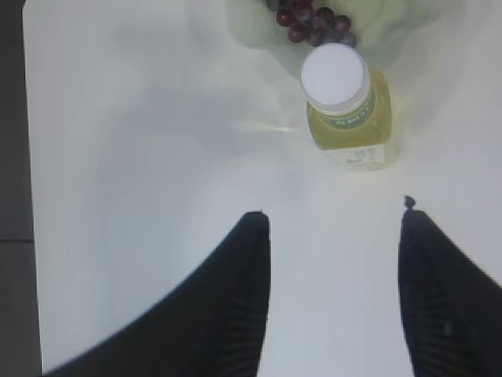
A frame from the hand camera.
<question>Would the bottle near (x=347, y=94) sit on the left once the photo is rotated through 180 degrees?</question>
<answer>yes</answer>
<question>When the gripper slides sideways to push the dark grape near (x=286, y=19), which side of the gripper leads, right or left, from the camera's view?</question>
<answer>left</answer>
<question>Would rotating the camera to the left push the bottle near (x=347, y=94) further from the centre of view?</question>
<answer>yes</answer>
